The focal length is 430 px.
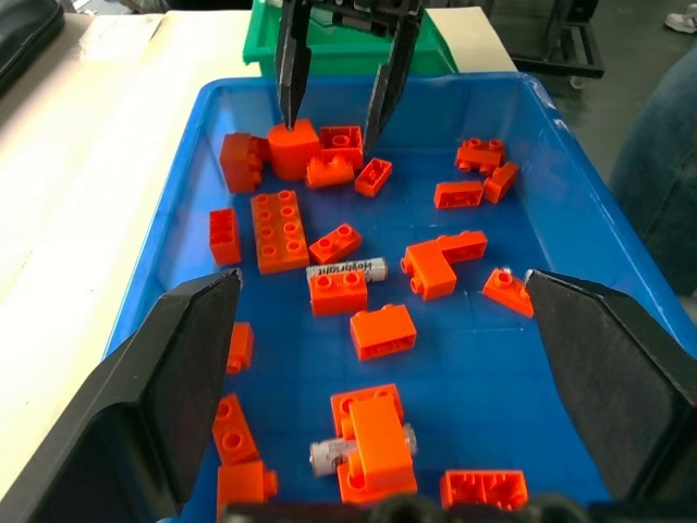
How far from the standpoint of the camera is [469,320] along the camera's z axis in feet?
0.78

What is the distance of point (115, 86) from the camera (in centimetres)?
40.9

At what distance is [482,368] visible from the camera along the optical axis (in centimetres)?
21.9

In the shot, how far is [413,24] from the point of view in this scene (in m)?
0.22

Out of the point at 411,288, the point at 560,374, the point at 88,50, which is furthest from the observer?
the point at 88,50

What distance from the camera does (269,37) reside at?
1.104 ft

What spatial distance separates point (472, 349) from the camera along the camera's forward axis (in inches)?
8.90

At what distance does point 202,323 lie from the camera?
0.08 meters

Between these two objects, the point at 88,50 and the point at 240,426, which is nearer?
the point at 240,426

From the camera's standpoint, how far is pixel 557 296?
86 millimetres

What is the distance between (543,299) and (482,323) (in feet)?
0.49

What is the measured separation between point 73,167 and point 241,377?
0.24 metres

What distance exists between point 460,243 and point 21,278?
265 millimetres

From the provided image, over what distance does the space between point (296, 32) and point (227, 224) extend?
11.6 centimetres

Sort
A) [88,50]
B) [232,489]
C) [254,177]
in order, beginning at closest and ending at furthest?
[232,489]
[254,177]
[88,50]

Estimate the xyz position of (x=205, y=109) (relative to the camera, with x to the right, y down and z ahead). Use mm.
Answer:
(-90, -99, 273)

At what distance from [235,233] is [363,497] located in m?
0.16

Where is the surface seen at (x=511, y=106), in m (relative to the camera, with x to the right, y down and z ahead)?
(0.118, -0.114, 0.309)

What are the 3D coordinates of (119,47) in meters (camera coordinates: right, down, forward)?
(-0.245, -0.234, 0.459)

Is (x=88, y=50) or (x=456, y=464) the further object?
(x=88, y=50)

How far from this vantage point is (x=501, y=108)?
1.034 ft

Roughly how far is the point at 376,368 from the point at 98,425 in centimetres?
17.3

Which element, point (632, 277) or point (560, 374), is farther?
point (632, 277)
